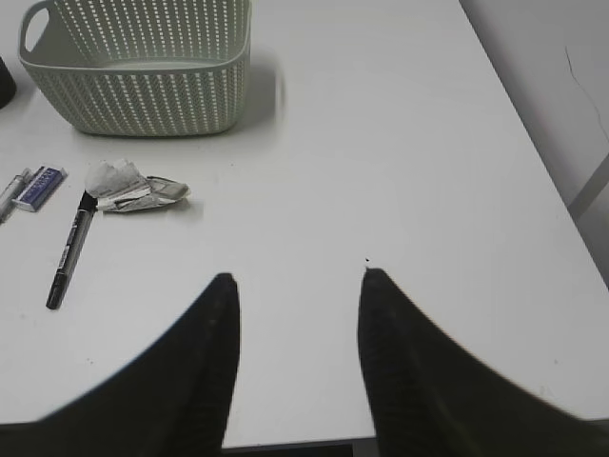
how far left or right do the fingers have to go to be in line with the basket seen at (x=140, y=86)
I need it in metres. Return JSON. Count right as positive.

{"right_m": -0.133}

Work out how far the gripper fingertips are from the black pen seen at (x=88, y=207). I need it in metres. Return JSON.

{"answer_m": 0.343}

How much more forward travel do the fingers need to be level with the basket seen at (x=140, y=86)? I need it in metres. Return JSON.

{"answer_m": 0.318}

